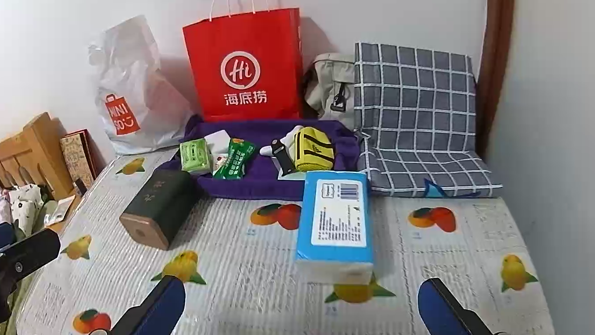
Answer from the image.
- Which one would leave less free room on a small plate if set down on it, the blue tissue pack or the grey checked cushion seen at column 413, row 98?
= the grey checked cushion
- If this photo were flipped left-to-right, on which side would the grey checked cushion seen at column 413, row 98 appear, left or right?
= left
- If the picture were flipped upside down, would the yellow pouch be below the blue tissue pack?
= yes
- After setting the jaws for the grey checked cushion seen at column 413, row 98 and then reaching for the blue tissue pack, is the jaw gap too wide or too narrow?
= too wide
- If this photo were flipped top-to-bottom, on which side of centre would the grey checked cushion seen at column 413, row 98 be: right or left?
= right
